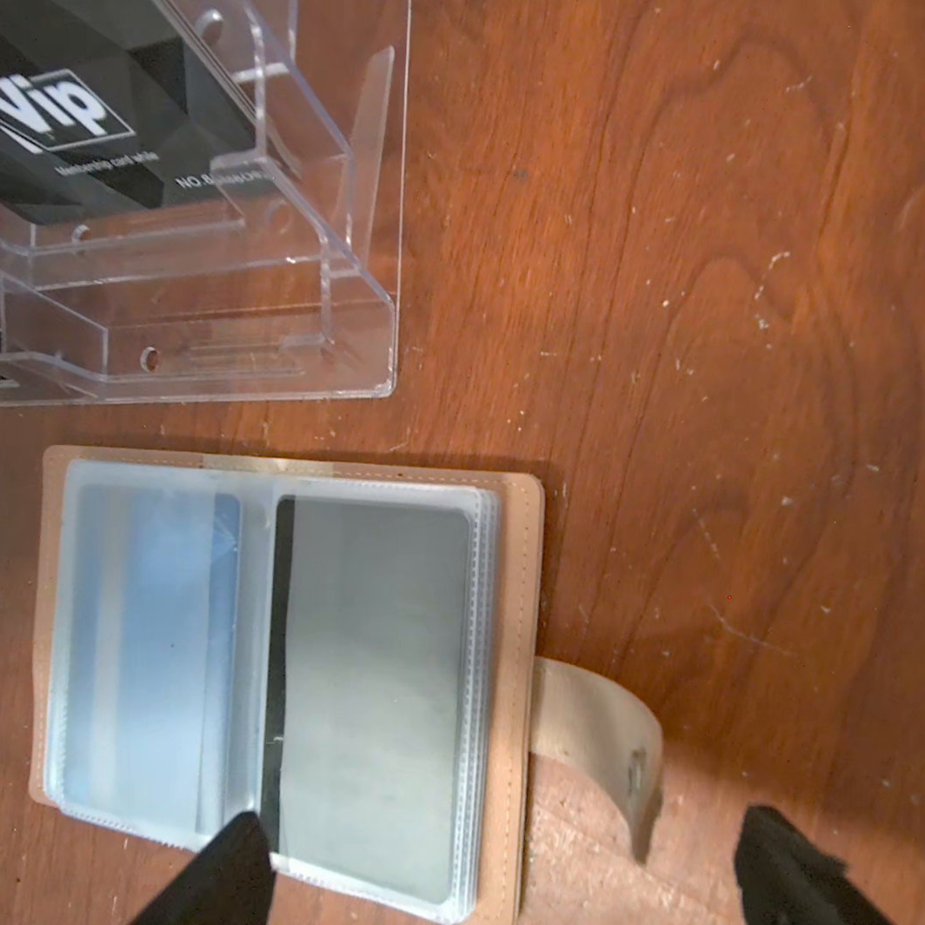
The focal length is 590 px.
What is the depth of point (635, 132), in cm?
13.9
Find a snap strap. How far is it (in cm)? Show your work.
Pixel: (596, 722)
Edges: (579, 771), (646, 708)
Apparent size = √((646 − 579)² + (771 − 708)²) = 92 px
Real size ≈ 2.2 cm
Depth = focal length × real size ÷ apparent size = 590 × 2.2 ÷ 92 = 14.1 cm
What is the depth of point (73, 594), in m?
0.175
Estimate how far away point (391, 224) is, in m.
0.157
